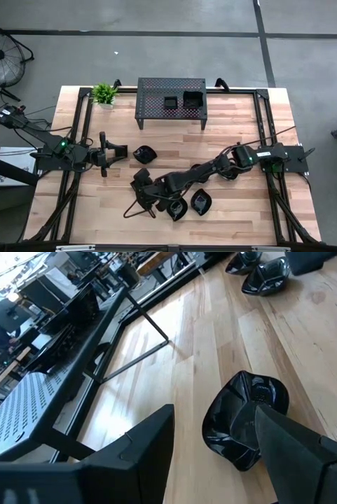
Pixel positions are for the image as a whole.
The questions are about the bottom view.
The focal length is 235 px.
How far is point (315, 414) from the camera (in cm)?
20.3
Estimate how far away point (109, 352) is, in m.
0.670
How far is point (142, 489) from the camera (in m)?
0.061
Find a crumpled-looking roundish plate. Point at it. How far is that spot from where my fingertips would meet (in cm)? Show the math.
Where the fingertips would meet: at (219, 417), depth ≈ 11.0 cm
Crumpled-looking roundish plate: at (243, 414), depth ≈ 24.2 cm
Forward = object depth − fingertip depth = 24.2 − 11.0 = 13.2 cm
Right of the fingertips ≈ 3.7 cm
Down from the fingertips ≈ 2.0 cm
Total distance = √(forward² + right² + down²) = √(13.2² + 3.7² + 2.0²) = 13.9 cm
